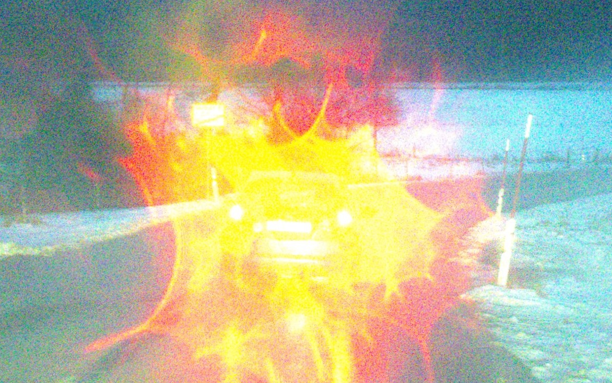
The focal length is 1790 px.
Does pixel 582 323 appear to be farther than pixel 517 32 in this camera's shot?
No

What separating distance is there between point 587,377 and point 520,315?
252 inches

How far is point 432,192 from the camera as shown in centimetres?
2421

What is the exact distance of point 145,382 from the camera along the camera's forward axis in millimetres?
12436

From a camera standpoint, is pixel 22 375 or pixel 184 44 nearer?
pixel 22 375

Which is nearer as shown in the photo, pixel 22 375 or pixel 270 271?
pixel 22 375

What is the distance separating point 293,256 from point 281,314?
70cm

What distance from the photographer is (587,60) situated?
23870 mm

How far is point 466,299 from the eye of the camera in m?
24.2

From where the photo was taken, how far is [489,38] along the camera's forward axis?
24082 millimetres

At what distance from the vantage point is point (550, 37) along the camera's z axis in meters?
24.0

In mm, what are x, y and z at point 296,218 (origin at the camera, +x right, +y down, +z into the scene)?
(-106, 308, 20630)

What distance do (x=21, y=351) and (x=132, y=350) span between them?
1006mm

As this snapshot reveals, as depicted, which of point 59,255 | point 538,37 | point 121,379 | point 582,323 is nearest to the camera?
point 121,379

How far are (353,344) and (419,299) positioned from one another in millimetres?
3608

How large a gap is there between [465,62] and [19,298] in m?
7.84

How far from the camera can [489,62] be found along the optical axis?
24110 mm

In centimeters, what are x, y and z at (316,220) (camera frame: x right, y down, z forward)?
(12, 32, 2057)

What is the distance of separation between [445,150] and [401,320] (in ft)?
14.1

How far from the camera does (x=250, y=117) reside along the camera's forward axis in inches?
1929

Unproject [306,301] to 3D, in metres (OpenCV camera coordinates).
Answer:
(0.01, 1.26, 20.63)

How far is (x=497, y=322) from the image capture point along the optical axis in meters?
20.1

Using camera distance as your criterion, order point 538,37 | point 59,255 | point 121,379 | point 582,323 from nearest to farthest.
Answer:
point 121,379 < point 582,323 < point 538,37 < point 59,255
